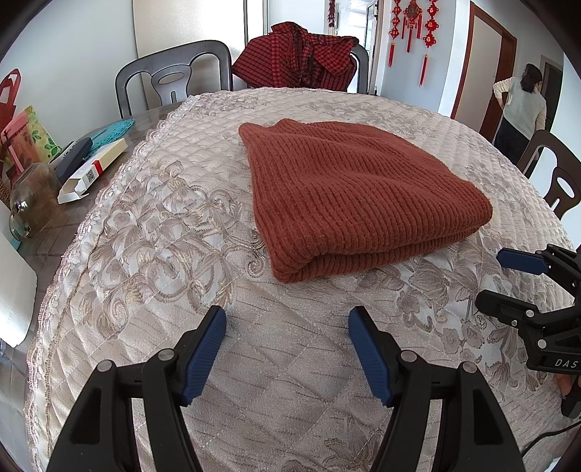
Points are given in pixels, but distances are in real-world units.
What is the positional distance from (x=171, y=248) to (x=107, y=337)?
0.079 meters

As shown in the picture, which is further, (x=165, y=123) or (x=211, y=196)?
(x=165, y=123)

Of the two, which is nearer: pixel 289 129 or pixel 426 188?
pixel 426 188

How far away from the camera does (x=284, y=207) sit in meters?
0.120

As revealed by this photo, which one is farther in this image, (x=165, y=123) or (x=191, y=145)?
(x=165, y=123)

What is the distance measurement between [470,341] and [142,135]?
0.521 m

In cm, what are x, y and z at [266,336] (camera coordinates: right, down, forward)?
(-1.3, 5.2, 11.0)

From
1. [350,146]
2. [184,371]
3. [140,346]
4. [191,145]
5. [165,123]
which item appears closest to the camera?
[184,371]

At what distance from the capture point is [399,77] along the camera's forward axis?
2.205 metres

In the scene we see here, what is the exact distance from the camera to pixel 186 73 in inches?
21.16

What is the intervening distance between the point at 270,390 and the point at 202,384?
0.037 metres

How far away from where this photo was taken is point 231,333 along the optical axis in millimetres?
110

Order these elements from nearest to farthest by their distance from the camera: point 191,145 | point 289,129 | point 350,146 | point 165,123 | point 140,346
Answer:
1. point 140,346
2. point 350,146
3. point 289,129
4. point 191,145
5. point 165,123

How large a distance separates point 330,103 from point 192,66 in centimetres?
53.3

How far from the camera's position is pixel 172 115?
371 millimetres

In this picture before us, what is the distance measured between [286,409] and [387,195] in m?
0.128

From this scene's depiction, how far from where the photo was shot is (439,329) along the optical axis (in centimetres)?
11.0

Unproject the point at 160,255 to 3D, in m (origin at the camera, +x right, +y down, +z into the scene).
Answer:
(-0.092, 0.013, 0.143)

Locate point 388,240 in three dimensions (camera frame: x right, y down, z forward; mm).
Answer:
(54, 2, 117)

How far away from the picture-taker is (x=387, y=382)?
6.0 centimetres

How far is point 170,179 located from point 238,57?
27.34 inches

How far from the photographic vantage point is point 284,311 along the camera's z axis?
0.120m

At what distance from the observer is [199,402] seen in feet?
0.273
